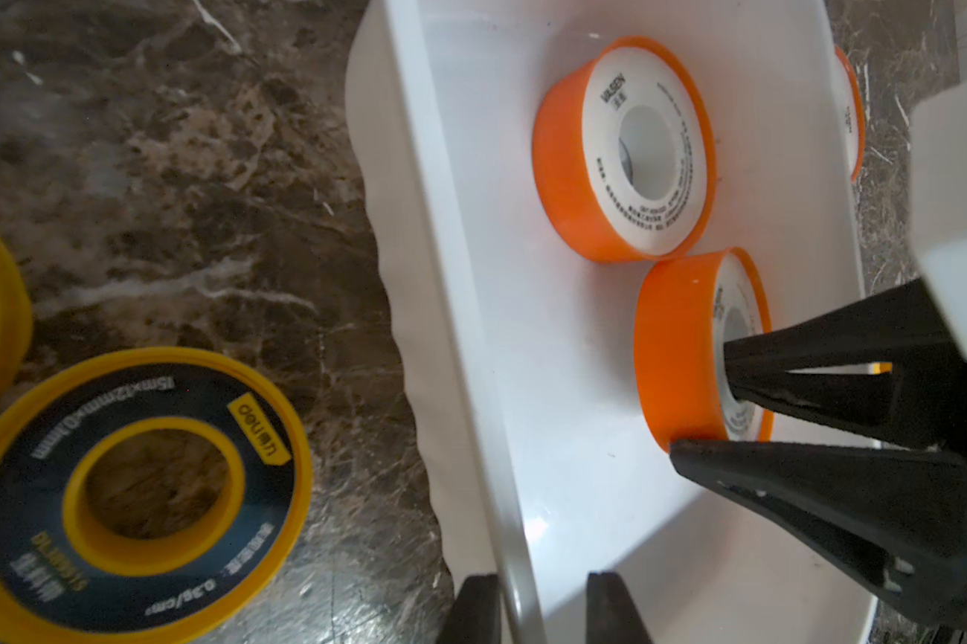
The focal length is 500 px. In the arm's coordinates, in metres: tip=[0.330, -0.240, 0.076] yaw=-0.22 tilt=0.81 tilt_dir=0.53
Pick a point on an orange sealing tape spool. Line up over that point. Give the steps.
Orange sealing tape spool: pixel (678, 357)
Spot straight below the gripper: (541, 596)
Gap right in the picture ~ 0.071 m
Gap up in the picture ~ 0.040 m
Picture right, in the arm's axes = (cos(yaw), sin(yaw)) = (cos(-0.22), sin(-0.22)) = (0.976, -0.218)
Picture up, in the arm's axes = (-sin(yaw), cos(yaw)) = (0.218, 0.976)
Move = gap right * picture right + gap up * picture up = 0.071 * (0.976, -0.218) + 0.040 * (0.218, 0.976) = (0.078, 0.024) m
Goal = tip + move = (0.330, -0.240) + (0.078, 0.024) = (0.408, -0.216) m
Distance to move = sqrt(0.078**2 + 0.024**2) = 0.082 m
Lined up before moving (within 0.02 m)? 0.082 >= 0.02, so no
